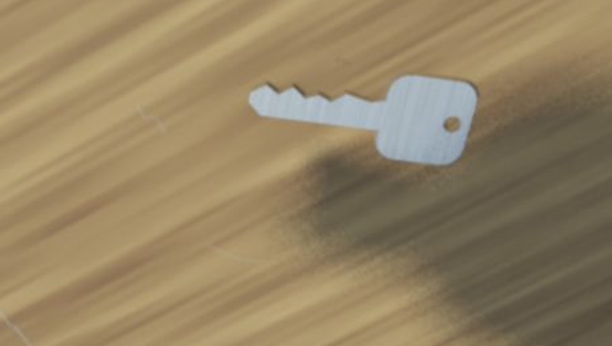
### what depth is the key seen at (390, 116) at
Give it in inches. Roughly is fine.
9 in

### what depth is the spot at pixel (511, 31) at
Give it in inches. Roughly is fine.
9 in

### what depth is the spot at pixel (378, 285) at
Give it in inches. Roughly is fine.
10 in

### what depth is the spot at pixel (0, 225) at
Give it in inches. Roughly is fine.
9 in

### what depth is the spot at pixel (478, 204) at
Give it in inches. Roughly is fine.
9 in

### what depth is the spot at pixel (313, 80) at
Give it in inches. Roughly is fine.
9 in

